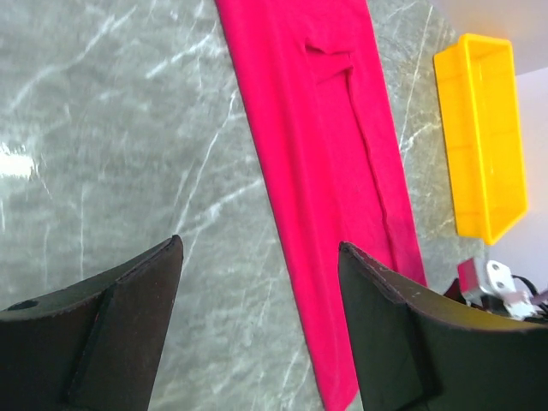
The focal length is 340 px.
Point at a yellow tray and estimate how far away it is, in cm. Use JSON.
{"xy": [467, 110], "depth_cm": 57.1}
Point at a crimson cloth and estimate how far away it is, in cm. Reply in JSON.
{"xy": [306, 63], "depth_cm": 38.0}
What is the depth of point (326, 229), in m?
0.41
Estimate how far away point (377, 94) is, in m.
0.48
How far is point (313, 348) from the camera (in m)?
0.39
